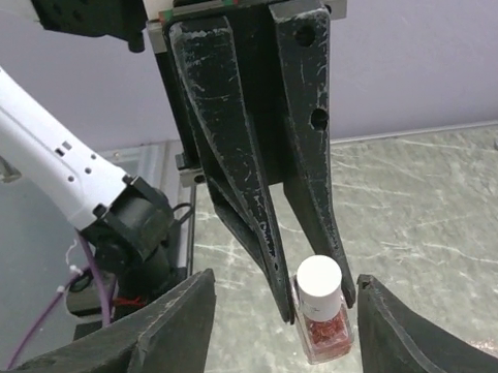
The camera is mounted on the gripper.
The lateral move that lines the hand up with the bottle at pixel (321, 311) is 13 millimetres to the right.
